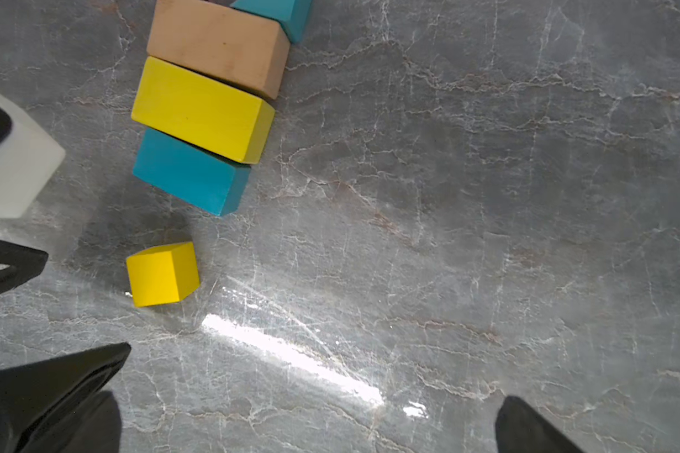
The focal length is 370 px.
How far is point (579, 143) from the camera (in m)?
0.184
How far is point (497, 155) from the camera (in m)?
0.189
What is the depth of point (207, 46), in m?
0.175
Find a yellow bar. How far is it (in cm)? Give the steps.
Location: (199, 110)
Edges: (190, 142), (214, 80)
Size in the image = √((214 - 190)² + (142 - 80)²) = 66 px
True size ≈ 3.0 cm
Depth = focal length · true size / size in the image = 370 · 3.0 / 66 = 16.8 cm
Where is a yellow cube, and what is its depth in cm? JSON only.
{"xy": [162, 268], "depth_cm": 19.2}
